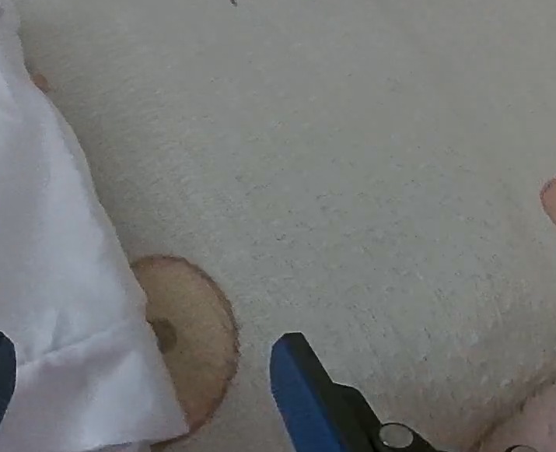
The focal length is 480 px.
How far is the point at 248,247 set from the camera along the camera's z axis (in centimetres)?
20.4

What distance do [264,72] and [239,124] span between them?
3.3cm

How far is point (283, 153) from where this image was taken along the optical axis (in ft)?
0.723

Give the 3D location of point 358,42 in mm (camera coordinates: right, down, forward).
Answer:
(48, -98, 246)

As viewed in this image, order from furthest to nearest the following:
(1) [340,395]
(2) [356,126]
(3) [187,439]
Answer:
(2) [356,126] > (3) [187,439] > (1) [340,395]

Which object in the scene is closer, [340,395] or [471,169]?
[340,395]

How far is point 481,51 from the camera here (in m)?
0.263

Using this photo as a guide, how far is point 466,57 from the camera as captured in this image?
0.259 m

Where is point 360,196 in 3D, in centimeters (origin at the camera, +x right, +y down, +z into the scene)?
(3.9, -1.3, 21.9)

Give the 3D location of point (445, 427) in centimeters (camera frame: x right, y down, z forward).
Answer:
(7.7, 8.3, 18.4)

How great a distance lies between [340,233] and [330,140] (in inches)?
1.79

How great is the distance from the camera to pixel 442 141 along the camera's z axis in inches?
9.28

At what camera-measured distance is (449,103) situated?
24.5 cm

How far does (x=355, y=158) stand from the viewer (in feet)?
0.739

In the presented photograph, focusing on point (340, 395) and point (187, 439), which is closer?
point (340, 395)

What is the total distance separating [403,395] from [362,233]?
0.237 feet

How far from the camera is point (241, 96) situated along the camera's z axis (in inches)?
8.92

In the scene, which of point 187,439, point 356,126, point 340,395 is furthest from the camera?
point 356,126

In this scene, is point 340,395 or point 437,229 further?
point 437,229

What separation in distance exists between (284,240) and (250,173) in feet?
0.112

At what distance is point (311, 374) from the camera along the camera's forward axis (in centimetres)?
10.1

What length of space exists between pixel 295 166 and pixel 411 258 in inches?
2.66

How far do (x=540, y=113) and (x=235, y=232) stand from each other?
19.9cm
